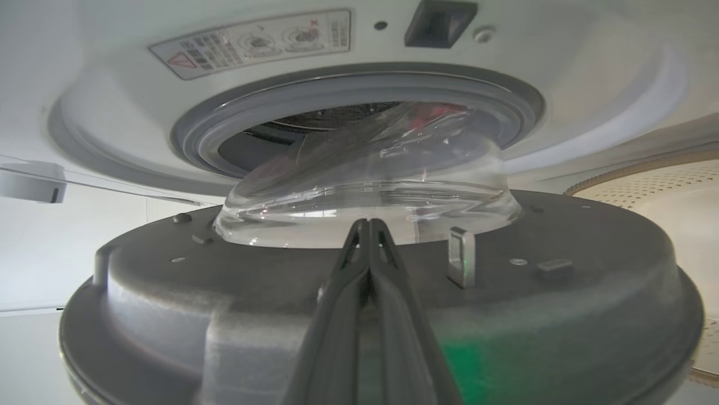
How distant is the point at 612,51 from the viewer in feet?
0.363

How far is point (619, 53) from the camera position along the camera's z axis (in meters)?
0.112

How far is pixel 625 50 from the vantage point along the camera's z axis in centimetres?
10.9

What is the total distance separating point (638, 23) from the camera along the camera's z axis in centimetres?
9.4

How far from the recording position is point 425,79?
130 mm
